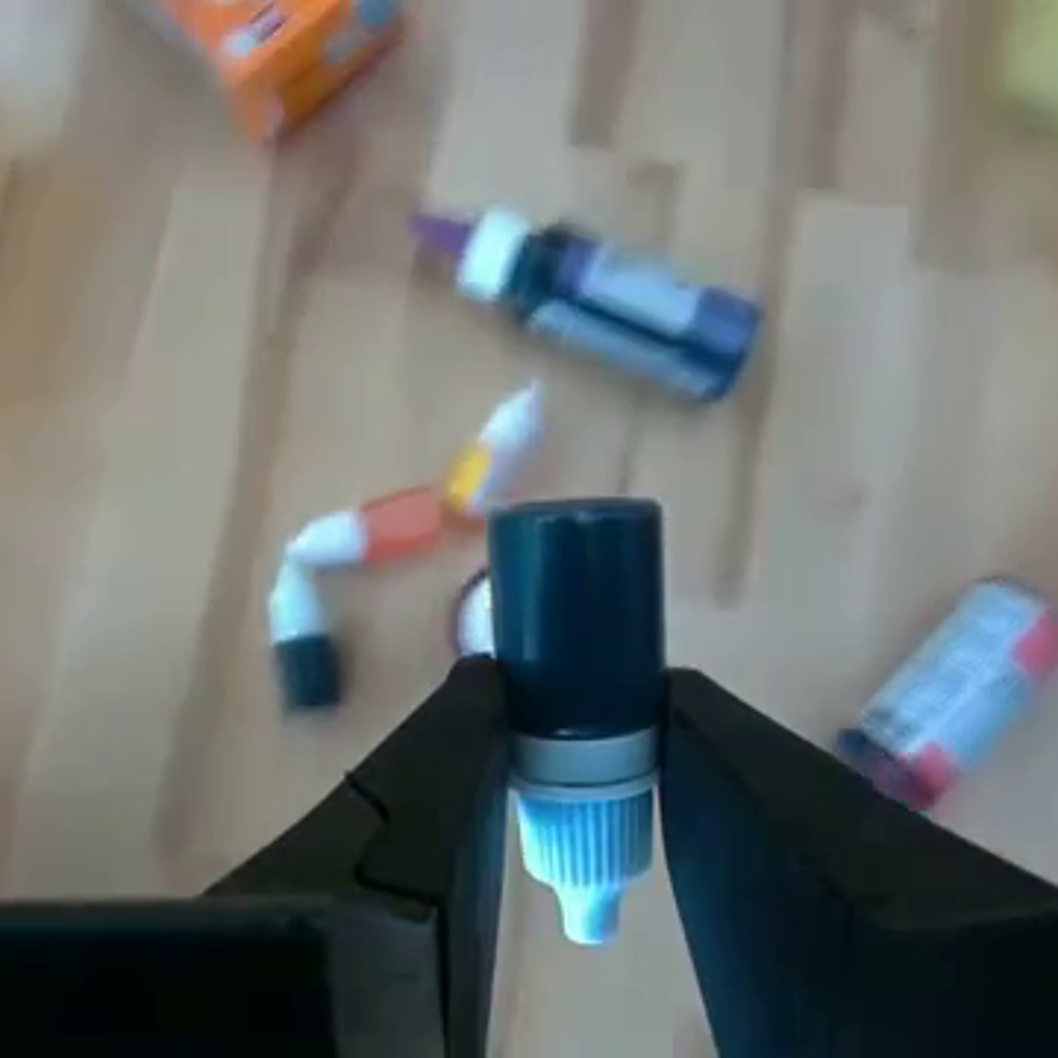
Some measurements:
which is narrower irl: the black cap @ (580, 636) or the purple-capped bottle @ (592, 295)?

The black cap

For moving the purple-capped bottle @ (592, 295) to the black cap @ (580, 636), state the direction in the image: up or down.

Down

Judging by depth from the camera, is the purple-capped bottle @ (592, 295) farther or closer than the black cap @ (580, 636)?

Farther

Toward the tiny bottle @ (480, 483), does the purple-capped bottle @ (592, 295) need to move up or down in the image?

Down

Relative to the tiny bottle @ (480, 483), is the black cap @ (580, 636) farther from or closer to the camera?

Closer

